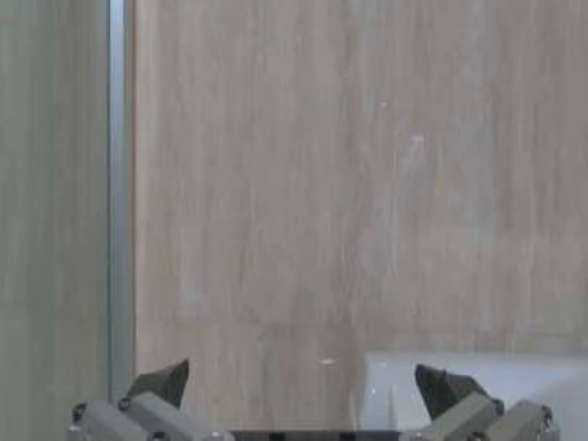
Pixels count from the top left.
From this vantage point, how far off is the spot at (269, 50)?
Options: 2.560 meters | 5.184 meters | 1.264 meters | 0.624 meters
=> 0.624 meters
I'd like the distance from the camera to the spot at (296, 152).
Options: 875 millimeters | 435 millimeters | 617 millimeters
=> 617 millimeters
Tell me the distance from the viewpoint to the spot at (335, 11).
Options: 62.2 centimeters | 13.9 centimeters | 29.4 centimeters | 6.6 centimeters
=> 62.2 centimeters
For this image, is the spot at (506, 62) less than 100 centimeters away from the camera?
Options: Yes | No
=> Yes
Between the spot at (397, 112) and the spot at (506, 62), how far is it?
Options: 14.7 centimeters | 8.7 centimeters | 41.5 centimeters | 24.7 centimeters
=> 14.7 centimeters
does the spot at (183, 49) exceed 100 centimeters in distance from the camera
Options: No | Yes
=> No
